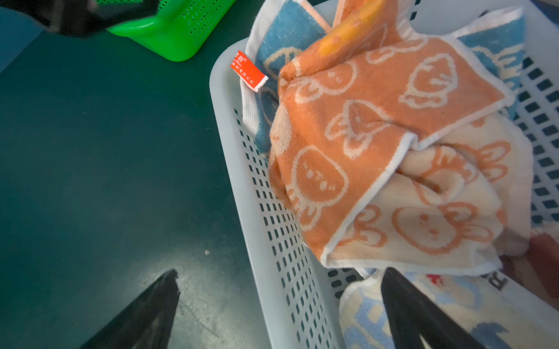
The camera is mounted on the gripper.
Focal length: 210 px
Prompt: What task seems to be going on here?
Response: A gripper seems to be handling small towels in a laundry basket, perhaps to sort or move them.

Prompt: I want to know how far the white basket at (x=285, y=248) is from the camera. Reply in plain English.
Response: Somewhere near 18.3 centimeters.

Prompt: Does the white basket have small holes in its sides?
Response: Yes, it does.

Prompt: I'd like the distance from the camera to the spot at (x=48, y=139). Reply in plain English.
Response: Estimated at 30.9 centimeters.

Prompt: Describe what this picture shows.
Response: A white perforated basket holding orange, cream and blue patterned towels sits on a dark green surface, with part of a bright green container at the top and dark gripper fingers at the bottom.

